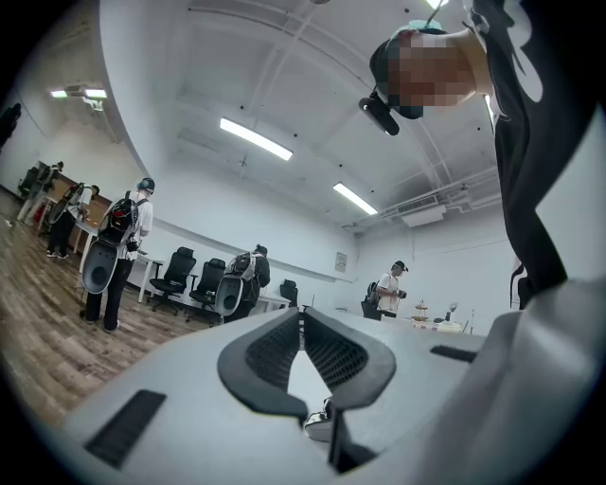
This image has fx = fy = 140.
What's the distance from my viewpoint to the point at 340,134?
[a] 7.7 m [b] 3.9 m [c] 1.0 m [d] 2.0 m
Answer: [d]
What's the distance from my viewpoint to the point at 258,305?
[a] 0.8 m [b] 1.5 m [c] 2.8 m [d] 0.4 m
Answer: [c]
What's the distance from my viewpoint to the point at 294,140?
[a] 6.5 m [b] 11.1 m [c] 3.8 m [d] 2.2 m
Answer: [d]
What's the distance from my viewpoint to the point at 329,298?
[a] 5.1 m [b] 3.7 m [c] 2.6 m
Answer: [b]
